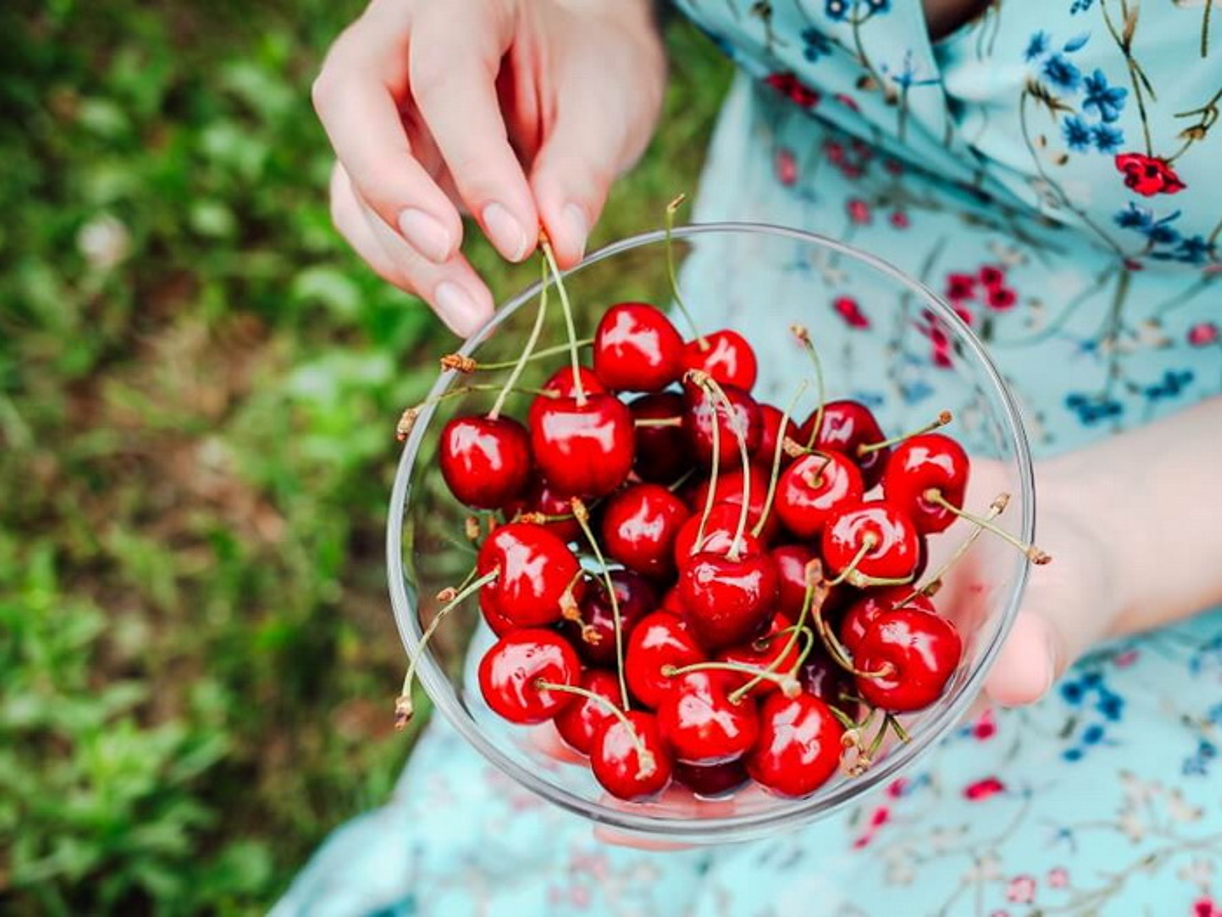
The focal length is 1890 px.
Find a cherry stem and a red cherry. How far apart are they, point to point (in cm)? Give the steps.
Cherry stem: pixel (611, 594), depth ≈ 41.4 cm
Red cherry: pixel (906, 659), depth ≈ 40.4 cm
Difference in the image plane ≈ 6.4 cm
Depth difference = 41.4 − 40.4 = 1.0 cm
Distance = √(difference in the image plane² + depth difference²) = √(6.4² + 1.0²) = 6.5 cm
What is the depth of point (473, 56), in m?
0.43
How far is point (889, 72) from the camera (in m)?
0.47
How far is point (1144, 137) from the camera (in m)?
0.45
